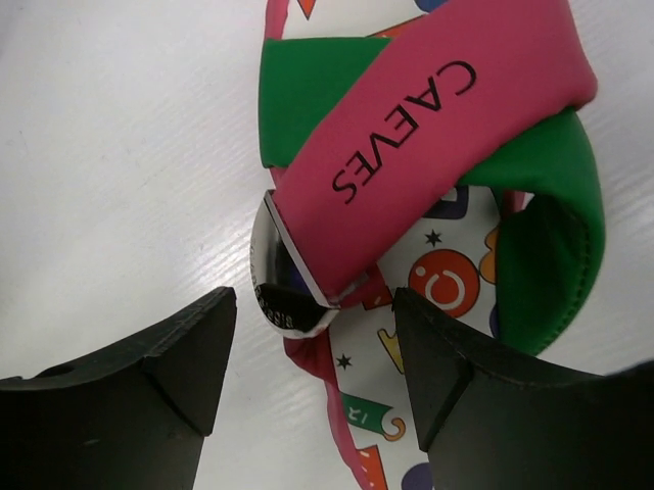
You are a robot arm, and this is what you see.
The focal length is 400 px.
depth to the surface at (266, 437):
214 millimetres
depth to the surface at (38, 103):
207 millimetres
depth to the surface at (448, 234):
145 millimetres
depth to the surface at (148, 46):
190 millimetres
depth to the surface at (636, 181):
159 millimetres
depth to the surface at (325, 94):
136 millimetres
